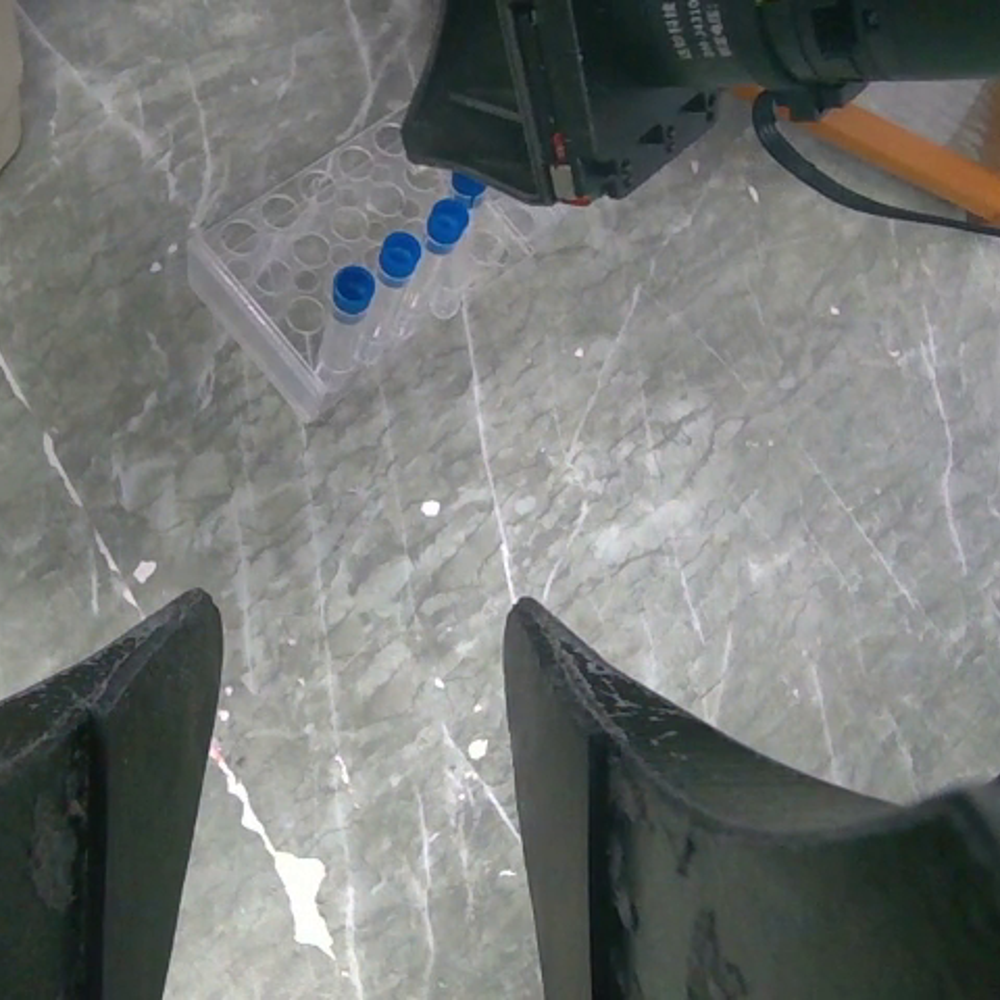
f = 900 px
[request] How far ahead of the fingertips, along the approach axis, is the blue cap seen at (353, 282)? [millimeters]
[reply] The blue cap seen at (353, 282): 151 mm.
